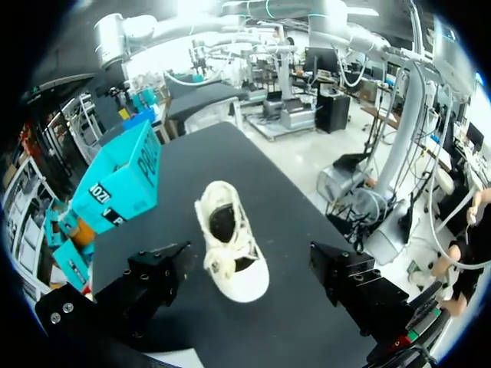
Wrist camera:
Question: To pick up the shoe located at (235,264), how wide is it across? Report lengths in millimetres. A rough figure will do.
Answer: about 77 mm

